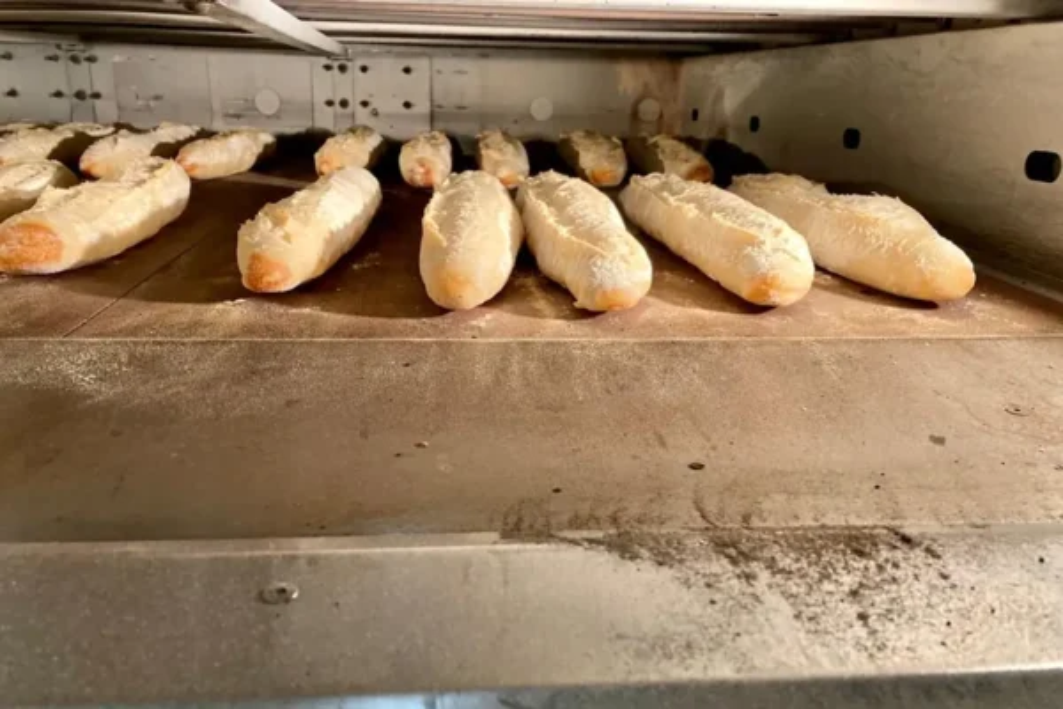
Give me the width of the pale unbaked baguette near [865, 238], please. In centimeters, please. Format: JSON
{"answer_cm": 7.4}
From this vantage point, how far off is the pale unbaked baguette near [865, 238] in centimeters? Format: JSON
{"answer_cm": 96.4}
